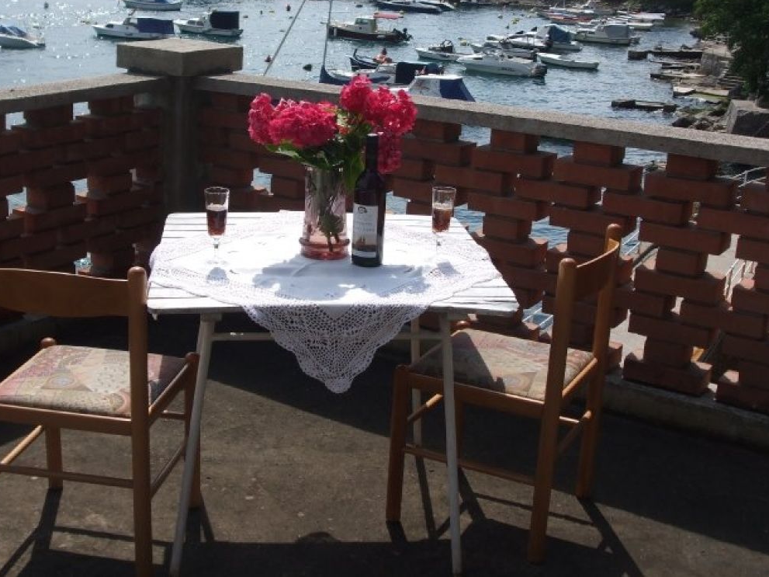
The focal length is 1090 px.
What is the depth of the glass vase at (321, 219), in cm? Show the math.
Opposite edges: (331, 170), (322, 259)
Actual size ≈ 30.1 cm
Apparent size = √((331 - 322)² + (259 - 170)²) = 89 px
Distance from the camera = focal length × actual size / apparent size = 1090 × 30.1 / 89 = 368.6 cm
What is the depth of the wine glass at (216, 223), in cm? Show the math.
Opposite edges: (216, 186), (216, 259)
Actual size ≈ 24.9 cm
Apparent size = 259 - 186 = 73 px
Distance from the camera = focal length × actual size / apparent size = 1090 × 24.9 / 73 = 371.8 cm
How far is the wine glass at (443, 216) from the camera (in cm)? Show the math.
Opposite edges: (443, 185), (440, 246)
Actual size ≈ 21.2 cm
Apparent size = √((443 - 440)² + (246 - 185)²) = 61 px
Distance from the camera = focal length × actual size / apparent size = 1090 × 21.2 / 61 = 378.8 cm
